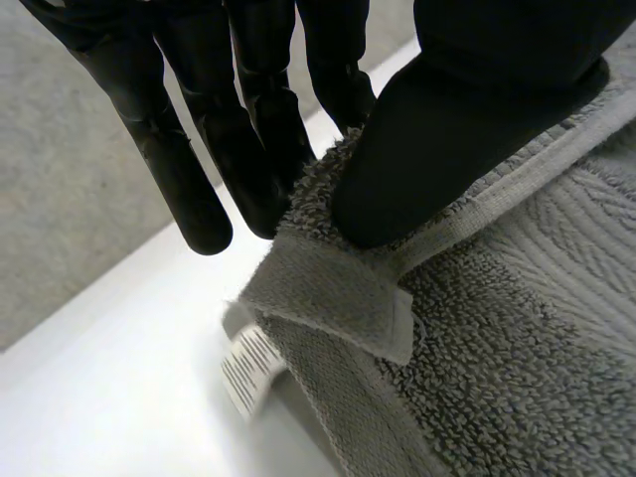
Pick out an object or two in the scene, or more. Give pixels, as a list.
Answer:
- white label [248,369]
- towel [497,338]

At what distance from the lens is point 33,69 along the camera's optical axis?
1.564ft

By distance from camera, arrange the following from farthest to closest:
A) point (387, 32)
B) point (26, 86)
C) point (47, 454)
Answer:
point (387, 32) → point (26, 86) → point (47, 454)

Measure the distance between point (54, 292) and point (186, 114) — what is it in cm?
31.1

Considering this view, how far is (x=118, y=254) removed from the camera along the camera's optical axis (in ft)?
1.842

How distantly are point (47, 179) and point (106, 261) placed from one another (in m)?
0.132

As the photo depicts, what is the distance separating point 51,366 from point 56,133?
29.9cm

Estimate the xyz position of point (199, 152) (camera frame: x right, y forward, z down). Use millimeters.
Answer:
(-185, 603, -139)

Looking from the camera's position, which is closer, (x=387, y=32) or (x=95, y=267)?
(x=95, y=267)

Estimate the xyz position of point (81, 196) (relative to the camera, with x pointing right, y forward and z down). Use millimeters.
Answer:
(-322, 526, -62)

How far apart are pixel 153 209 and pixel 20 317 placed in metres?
0.220

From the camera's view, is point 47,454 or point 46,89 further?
point 46,89

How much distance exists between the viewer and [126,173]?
0.552 meters

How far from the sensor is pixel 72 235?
0.526 meters

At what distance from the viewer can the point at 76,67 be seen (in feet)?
1.643

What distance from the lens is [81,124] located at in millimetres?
513

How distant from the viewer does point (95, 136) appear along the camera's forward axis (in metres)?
0.524

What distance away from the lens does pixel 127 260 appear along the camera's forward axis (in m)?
0.541
